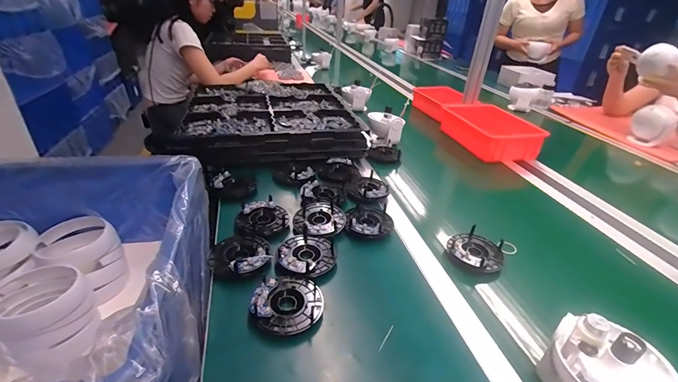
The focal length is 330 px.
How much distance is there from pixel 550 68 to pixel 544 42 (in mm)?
243

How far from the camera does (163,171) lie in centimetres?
59.3

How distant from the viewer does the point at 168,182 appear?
61.0 cm

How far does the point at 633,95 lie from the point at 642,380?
1426 millimetres

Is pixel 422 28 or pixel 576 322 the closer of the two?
pixel 576 322

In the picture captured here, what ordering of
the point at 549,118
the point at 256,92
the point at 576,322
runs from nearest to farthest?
the point at 576,322, the point at 256,92, the point at 549,118

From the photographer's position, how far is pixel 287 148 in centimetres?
86.3

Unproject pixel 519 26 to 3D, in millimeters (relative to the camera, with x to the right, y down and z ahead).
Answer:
(1050, -954, 1949)

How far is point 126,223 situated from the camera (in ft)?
2.120

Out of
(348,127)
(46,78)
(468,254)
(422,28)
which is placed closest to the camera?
(468,254)

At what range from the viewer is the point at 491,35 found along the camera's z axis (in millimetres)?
1087

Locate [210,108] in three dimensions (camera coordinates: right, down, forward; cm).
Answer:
(-39.1, -25.1, 101.6)

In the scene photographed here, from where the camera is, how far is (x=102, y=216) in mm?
621

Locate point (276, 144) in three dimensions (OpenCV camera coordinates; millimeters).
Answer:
(-159, -120, 855)

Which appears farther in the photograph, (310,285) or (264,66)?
(264,66)

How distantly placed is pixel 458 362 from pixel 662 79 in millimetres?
1297

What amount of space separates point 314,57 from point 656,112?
147.7 cm

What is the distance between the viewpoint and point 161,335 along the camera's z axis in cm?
33.4

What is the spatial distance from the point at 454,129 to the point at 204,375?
996mm

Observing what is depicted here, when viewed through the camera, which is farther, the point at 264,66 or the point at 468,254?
the point at 264,66

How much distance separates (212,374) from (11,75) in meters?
2.028

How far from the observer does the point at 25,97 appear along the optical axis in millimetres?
1831

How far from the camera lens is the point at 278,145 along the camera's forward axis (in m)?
0.857
